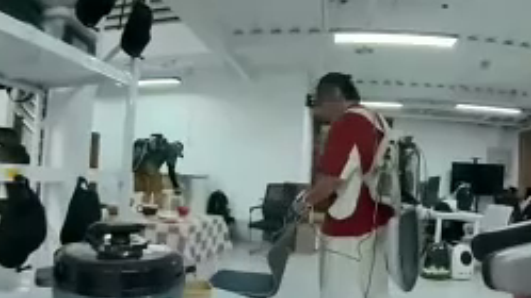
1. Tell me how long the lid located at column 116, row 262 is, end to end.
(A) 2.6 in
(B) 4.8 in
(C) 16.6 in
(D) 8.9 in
(D) 8.9 in
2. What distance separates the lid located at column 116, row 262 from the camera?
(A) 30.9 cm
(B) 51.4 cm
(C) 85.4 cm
(B) 51.4 cm
